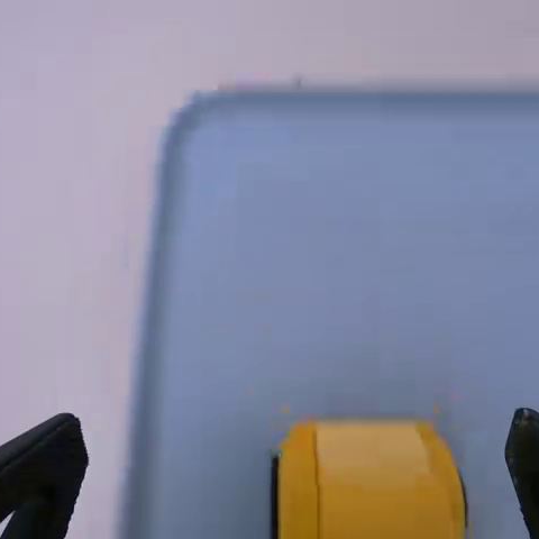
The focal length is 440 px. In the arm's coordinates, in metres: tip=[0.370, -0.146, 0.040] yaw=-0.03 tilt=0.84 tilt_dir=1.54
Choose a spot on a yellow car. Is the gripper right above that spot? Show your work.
Yellow car: pixel (361, 480)
Going straight down, the gripper lands at: (295, 441)
Offset right in the picture ≈ 0.017 m
Offset up in the picture ≈ -0.010 m
Picture right, in the arm's axes = (cos(yaw), sin(yaw)) = (cos(-0.03), sin(-0.03)) = (1.000, -0.030)
Picture up, in the arm's axes = (-sin(yaw), cos(yaw)) = (0.030, 1.000)
Move = offset right × picture right + offset up × picture up = 0.017 × (1.000, -0.030) + (-0.010) × (0.030, 1.000) = (0.017, -0.011) m
Target = tip + move = (0.370, -0.146) + (0.017, -0.011) = (0.387, -0.157) m
Distance to move = √(0.017² + (-0.011)²) = 0.02025 m
Lined up (within 0.02 m)? 0.02025 ≥ 0.02, so no
